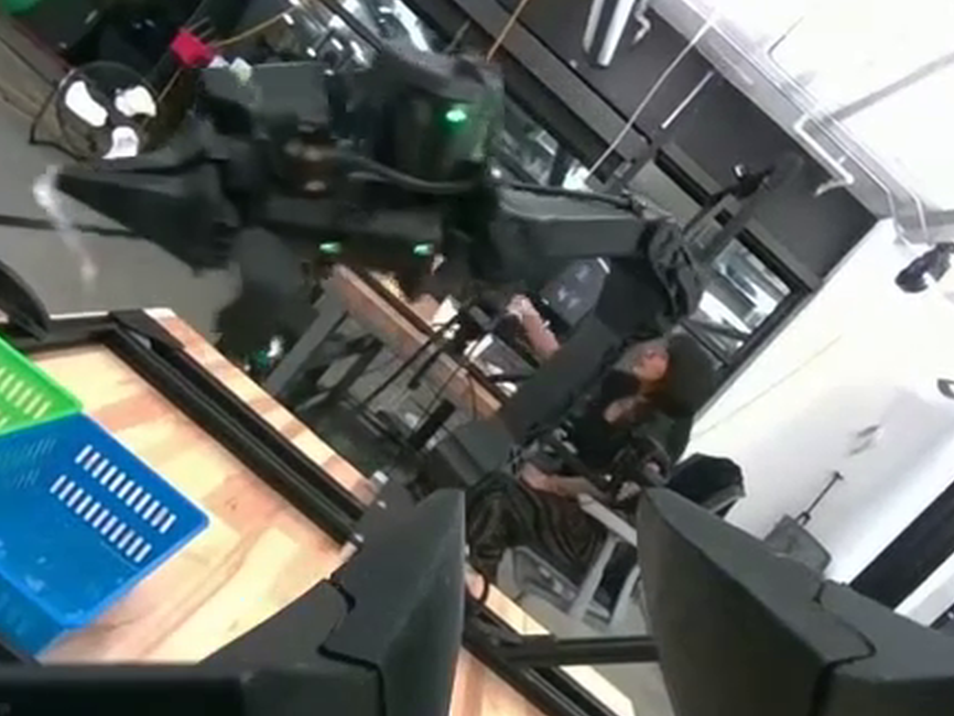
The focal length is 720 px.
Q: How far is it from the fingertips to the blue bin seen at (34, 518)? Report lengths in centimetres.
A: 44.4 cm
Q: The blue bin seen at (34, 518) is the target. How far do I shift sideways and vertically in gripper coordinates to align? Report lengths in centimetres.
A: 29.5 cm to the left; 16.3 cm down
